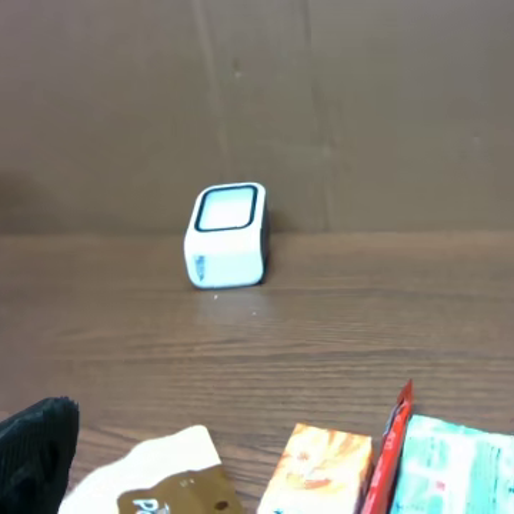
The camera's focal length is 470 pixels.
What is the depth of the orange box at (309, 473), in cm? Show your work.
Actual size ≈ 5.2 cm
Edge pixels: (276, 468), (363, 483)
Apparent size = √((363 − 276)² + (483 − 468)²) = 88 px
Depth = focal length × actual size ÷ apparent size = 470 × 5.2 ÷ 88 = 27.8 cm
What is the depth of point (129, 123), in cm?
66.5
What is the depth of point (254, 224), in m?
0.526
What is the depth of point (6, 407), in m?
0.394
